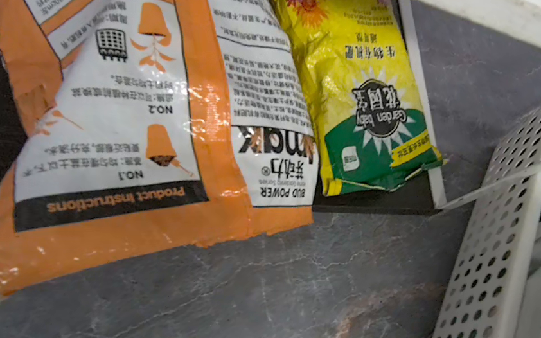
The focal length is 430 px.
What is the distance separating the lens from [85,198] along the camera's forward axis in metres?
0.152

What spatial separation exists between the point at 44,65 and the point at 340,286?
175 mm

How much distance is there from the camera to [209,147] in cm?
18.3

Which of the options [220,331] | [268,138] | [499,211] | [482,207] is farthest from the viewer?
[482,207]

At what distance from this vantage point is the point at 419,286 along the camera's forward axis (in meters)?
0.276

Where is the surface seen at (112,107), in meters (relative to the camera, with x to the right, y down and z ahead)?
(-0.051, -0.018, 0.162)

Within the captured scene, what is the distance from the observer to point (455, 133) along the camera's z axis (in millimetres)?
340

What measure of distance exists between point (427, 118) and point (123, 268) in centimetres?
22.5

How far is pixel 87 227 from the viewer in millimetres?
150

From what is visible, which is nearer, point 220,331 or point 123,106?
point 123,106

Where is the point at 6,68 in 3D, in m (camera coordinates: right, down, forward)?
(-0.101, -0.036, 0.200)

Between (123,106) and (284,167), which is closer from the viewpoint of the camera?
(123,106)

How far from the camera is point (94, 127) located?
15.8 centimetres

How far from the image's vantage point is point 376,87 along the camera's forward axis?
0.273m

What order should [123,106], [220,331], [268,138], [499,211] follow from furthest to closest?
[499,211]
[220,331]
[268,138]
[123,106]

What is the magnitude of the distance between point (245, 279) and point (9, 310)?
100mm

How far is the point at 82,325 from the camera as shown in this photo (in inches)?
7.98

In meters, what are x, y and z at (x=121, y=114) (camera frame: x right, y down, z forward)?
(-0.049, -0.017, 0.165)

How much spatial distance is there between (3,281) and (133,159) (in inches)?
2.03

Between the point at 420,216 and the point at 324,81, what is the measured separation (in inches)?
4.66

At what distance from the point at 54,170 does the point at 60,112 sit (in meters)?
0.018

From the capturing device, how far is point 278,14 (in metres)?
0.262

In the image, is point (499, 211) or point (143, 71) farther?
point (499, 211)
